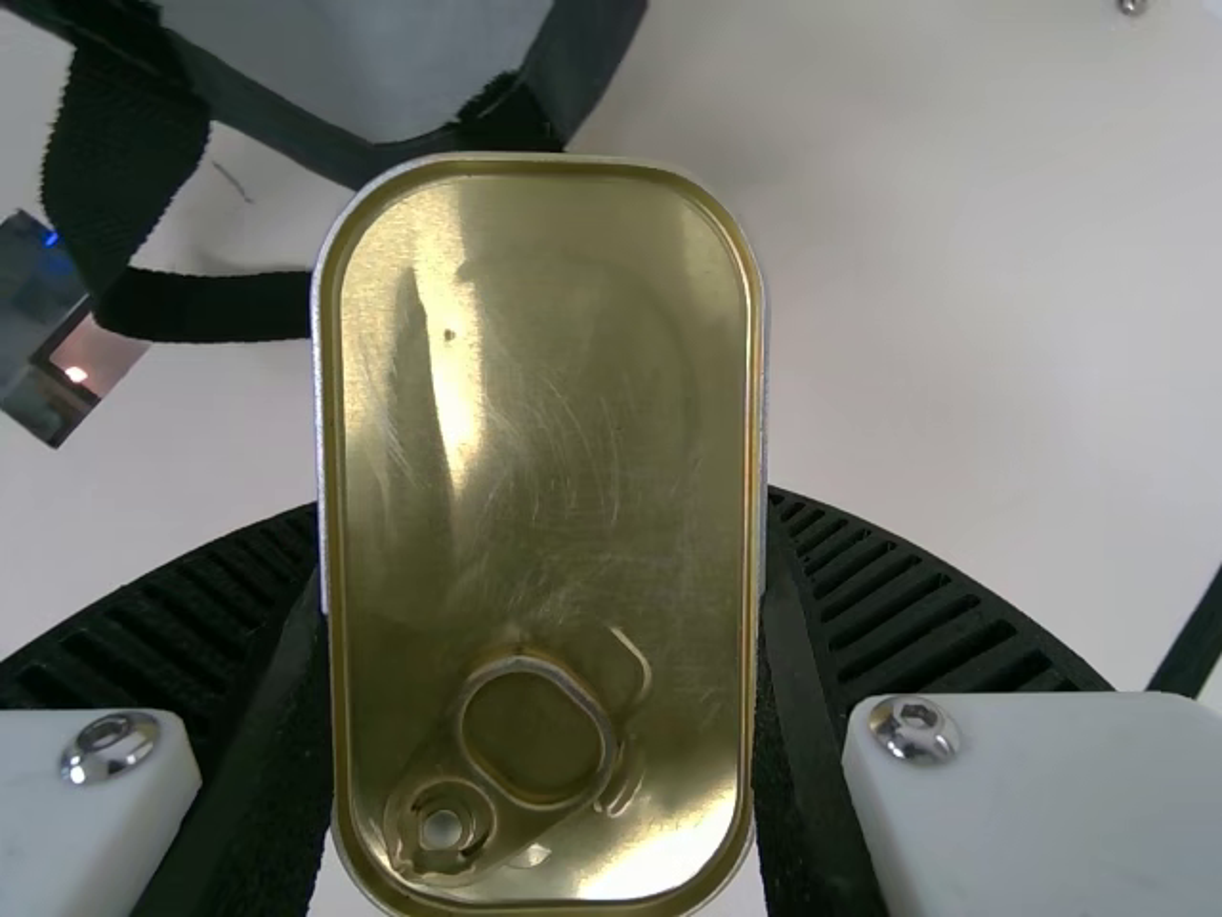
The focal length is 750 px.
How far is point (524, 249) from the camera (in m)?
0.087
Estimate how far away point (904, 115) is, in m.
0.310
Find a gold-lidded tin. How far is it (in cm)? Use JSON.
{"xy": [541, 323], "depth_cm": 8.7}
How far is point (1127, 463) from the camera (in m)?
0.303
